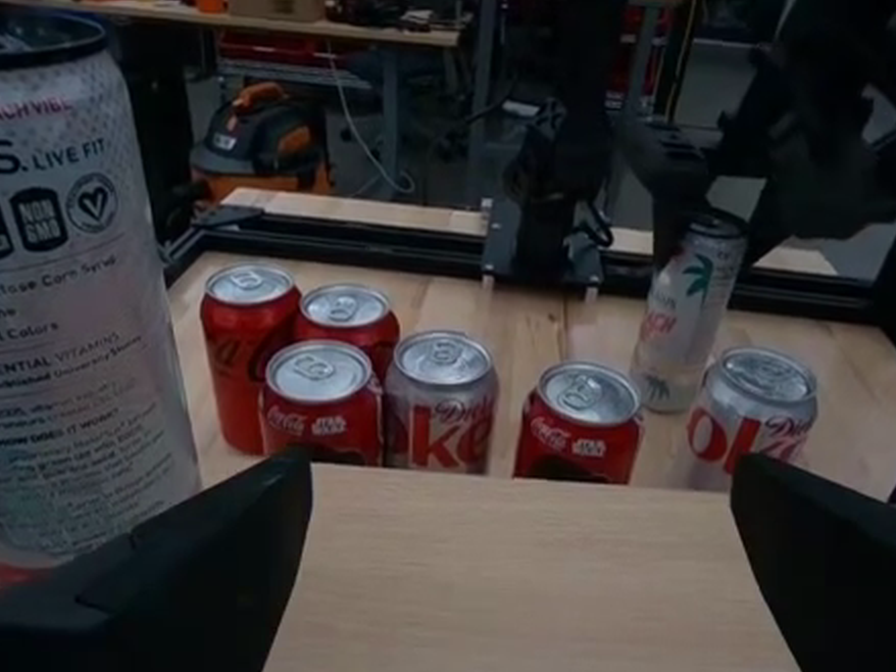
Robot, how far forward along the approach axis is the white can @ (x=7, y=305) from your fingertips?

0.8 inches

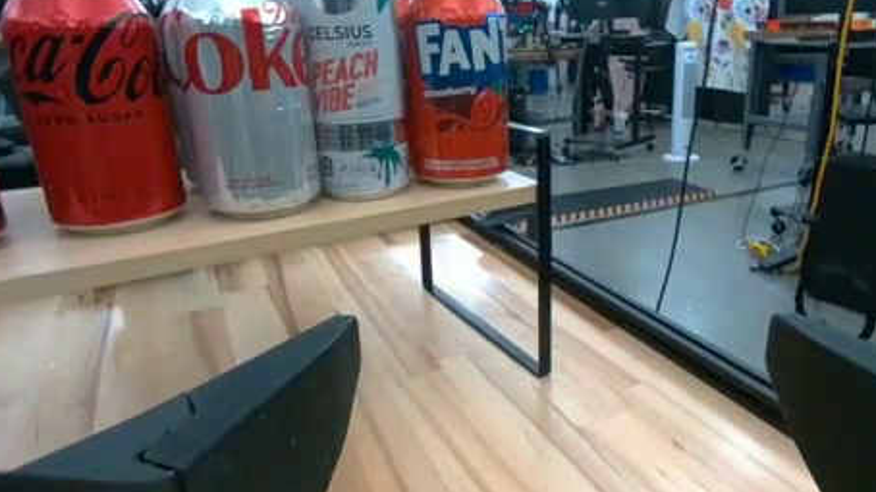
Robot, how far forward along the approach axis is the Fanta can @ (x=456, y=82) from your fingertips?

11.4 inches

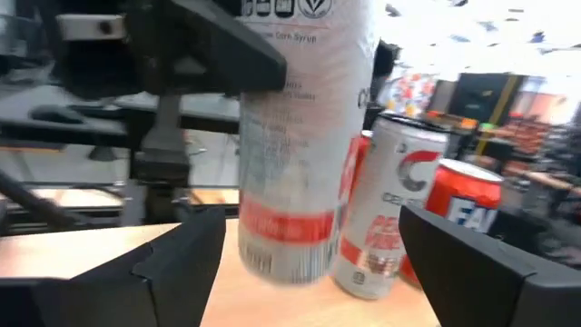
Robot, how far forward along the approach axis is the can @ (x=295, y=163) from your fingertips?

1.0 inches

